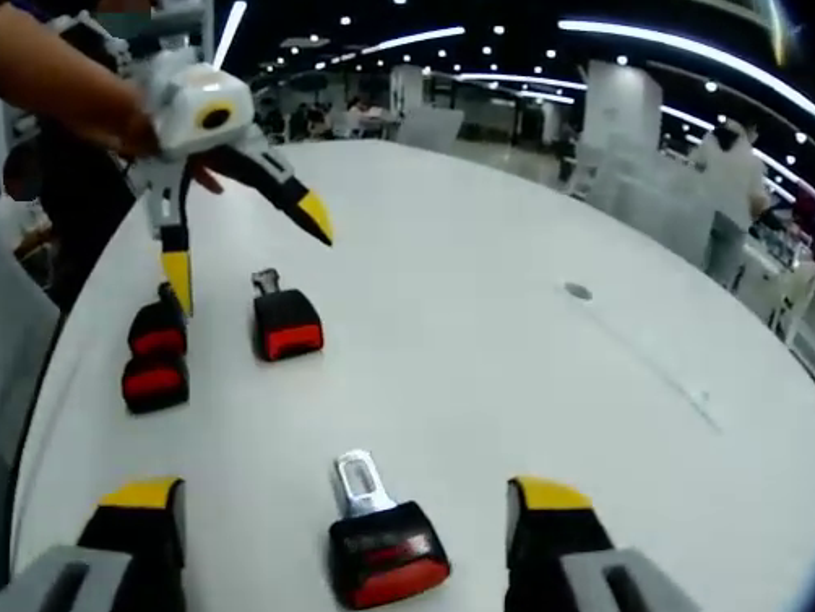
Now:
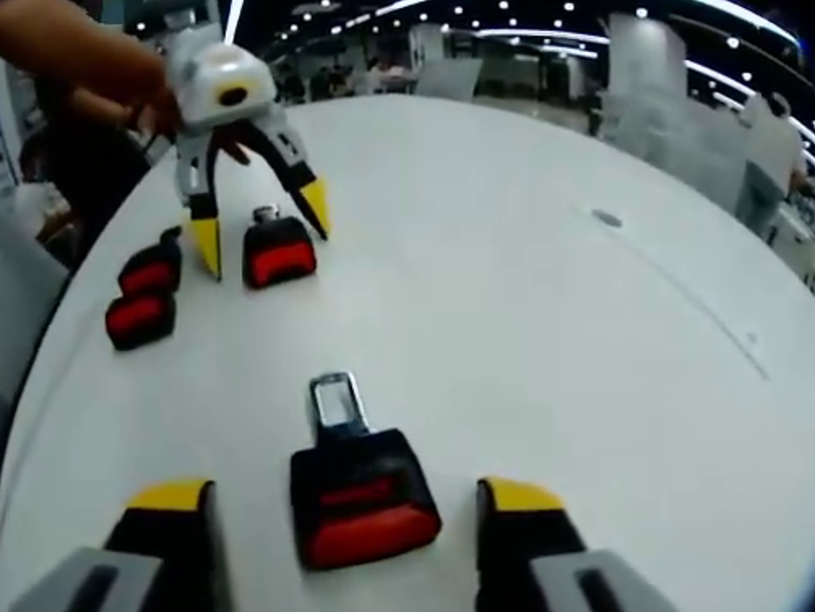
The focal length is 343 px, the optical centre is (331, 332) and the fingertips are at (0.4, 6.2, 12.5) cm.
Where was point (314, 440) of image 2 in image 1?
[339, 509]
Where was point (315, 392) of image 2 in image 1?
[339, 469]
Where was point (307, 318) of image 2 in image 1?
[319, 395]
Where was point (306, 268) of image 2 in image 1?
[314, 345]
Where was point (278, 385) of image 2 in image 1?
[300, 459]
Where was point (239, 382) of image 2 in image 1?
[263, 454]
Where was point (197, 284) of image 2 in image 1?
[207, 350]
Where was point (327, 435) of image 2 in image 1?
[353, 507]
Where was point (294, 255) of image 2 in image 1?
[304, 334]
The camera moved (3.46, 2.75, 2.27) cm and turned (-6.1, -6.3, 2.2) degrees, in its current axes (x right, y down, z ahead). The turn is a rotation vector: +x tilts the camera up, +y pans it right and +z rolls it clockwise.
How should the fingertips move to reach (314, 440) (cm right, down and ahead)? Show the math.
Same point in image 1: (339, 509)
Lens distortion: large, but it has little effect on this depth
Corrected for the turn = (339, 509) rotated by (6.1, 6.3, -2.2) degrees = (382, 465)
Disparity in x = 382 - 314 = 68 px
Pixels from centre = 382 - 331 = 51 px
Depth = (focal length * move right - pixels from centre * move ahead) / disparity = (343 * 3.46 - 51 * 2.27) / 68 = (1186.78 - 115.77) / 68 = 1071.01 / 68 = 15.8 cm
Right of the camera: about -0.8 cm
Down from the camera: about 5.2 cm
From the fingertips = (right, down, depth) - fingertips = (-0.8, 5.2, 15.8) - (0.4, 6.2, 12.5) = (-1.2, -1.0, 3.3) cm
Would closing now pinch that exact spot? no
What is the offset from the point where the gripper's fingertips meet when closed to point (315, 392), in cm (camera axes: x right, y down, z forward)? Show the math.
Same point in image 1: (339, 469)
Lens distortion: small
Corrected for the turn = (339, 469) rotated by (6.1, 6.3, -2.2) degrees = (380, 428)
Disparity in x = 380 - 315 = 65 px
Pixels from centre = 380 - 331 = 49 px
Depth = (focal length * move right - pixels from centre * move ahead) / disparity = (343 * 3.46 - 49 * 2.27) / 65 = (1186.78 - 111.23) / 65 = 1075.55 / 65 = 16.5 cm
Right of the camera = (x - centre x) * depth / focal length = (315 - 331) * 16.5 / 343 = -0.8 cm
Down from the camera = (y - centre y) * depth / focal length = (392 - 332) * 16.5 / 343 = 2.9 cm
From the fingertips = (right, down, depth) - fingertips = (-0.8, 2.9, 16.5) - (0.4, 6.2, 12.5) = (-1.2, -3.3, 4.0) cm
Would closing now pinch that exact spot? no
